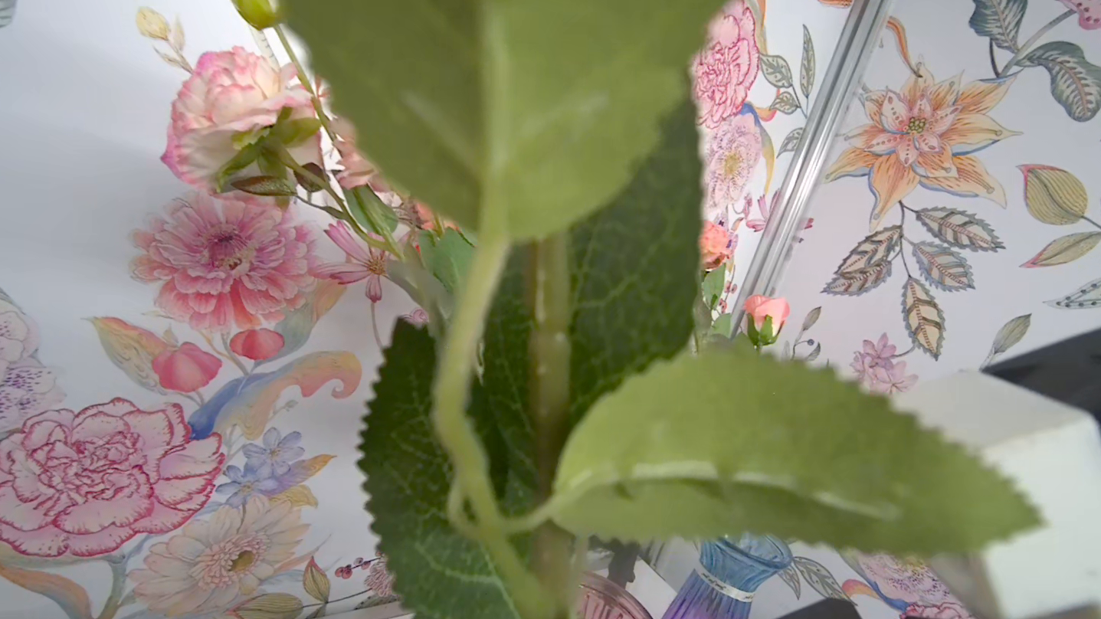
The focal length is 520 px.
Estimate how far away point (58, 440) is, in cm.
38.0
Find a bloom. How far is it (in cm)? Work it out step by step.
Position in the image: (100, 474)
Edges: (71, 409), (98, 555)
Size in the image = sqrt((98 - 71)^2 + (555 - 409)^2) = 148 px
Actual size: about 12.0 cm
Depth = focal length * actual size / size in the image = 520 * 12.0 / 148 = 42.2 cm
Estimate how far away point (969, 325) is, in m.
0.633
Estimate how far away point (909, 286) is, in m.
0.684
